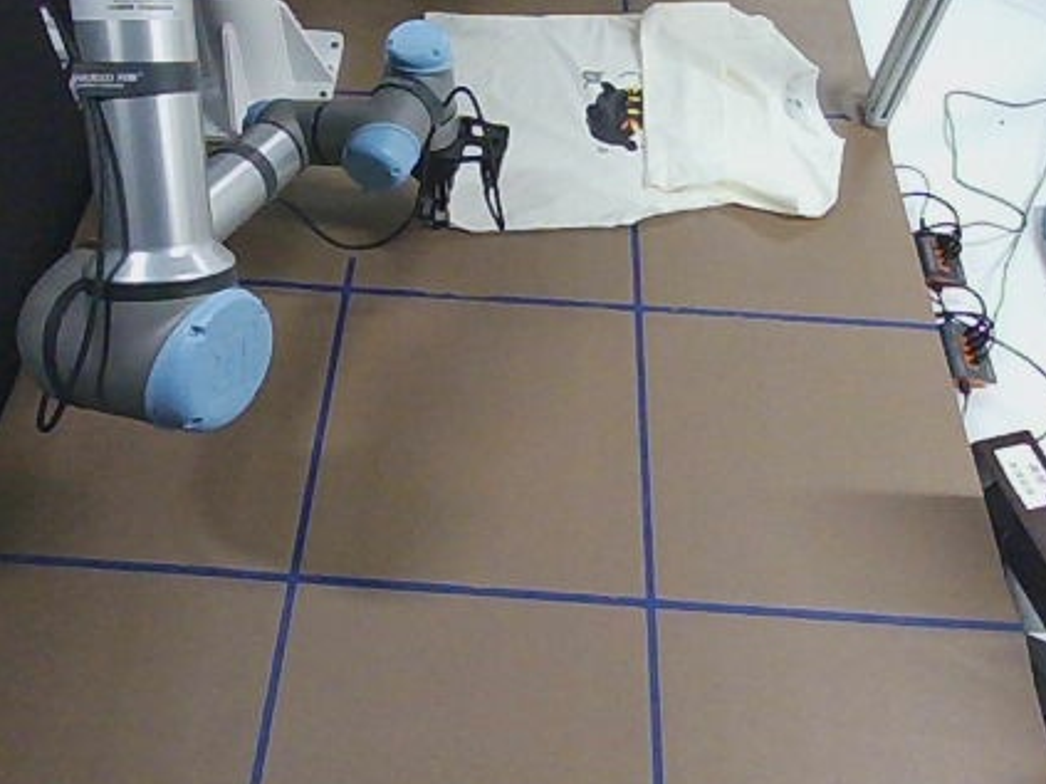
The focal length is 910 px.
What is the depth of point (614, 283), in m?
1.26
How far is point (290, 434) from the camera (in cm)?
112.5
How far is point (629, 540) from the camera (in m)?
1.05
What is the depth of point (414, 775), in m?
0.91
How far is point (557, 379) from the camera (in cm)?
117.1
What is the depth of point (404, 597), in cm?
100.8
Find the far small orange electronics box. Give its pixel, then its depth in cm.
(938, 251), 138.3 cm
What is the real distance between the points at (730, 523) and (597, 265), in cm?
39.9
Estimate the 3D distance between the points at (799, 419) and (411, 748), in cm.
60.5
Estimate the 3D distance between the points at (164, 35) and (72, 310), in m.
0.23
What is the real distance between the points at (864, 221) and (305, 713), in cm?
99.8
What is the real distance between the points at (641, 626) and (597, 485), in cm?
16.9
